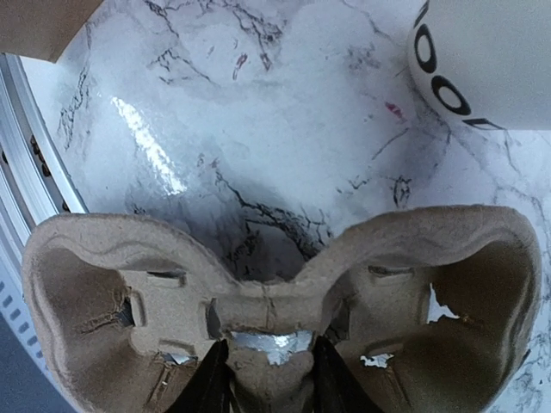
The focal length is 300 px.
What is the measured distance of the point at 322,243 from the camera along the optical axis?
4.95 inches

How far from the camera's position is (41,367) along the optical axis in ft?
0.484

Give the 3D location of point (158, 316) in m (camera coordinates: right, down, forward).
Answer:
(-0.049, 0.050, 0.121)

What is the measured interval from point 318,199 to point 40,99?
15.7cm

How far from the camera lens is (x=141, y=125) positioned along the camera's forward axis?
0.123 metres

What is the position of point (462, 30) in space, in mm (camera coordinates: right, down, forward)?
(60, -54, 67)

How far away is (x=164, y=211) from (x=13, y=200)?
10.6 centimetres

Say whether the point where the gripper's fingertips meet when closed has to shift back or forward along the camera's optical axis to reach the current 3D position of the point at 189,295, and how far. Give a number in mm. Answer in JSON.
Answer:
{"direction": "forward", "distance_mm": 23}

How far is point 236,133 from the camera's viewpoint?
0.399 feet

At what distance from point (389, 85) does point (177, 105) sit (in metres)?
0.093

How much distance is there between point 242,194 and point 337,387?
84 mm

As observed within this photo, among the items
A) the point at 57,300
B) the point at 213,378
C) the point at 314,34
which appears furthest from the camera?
the point at 314,34

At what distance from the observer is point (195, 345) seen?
0.120 metres

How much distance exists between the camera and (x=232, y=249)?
0.128 meters

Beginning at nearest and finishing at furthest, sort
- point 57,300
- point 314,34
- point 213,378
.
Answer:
point 213,378
point 57,300
point 314,34

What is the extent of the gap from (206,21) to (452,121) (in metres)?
0.121

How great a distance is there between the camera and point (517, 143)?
4.55 inches

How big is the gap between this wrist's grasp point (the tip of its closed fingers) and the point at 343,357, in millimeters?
43

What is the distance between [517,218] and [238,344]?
0.089 m

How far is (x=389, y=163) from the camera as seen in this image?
0.395 feet

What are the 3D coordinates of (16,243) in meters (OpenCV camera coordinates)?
(-0.153, 0.024, 0.134)

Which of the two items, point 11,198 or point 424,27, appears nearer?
point 424,27

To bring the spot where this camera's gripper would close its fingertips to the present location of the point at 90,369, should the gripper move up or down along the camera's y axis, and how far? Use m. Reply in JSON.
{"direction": "down", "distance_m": 0.022}

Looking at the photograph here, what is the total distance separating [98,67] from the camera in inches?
4.73

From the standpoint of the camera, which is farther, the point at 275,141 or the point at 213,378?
the point at 275,141

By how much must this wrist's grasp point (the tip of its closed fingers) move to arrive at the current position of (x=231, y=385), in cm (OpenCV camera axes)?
(-1.3, 0.7, -1.0)

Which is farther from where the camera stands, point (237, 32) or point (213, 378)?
point (237, 32)
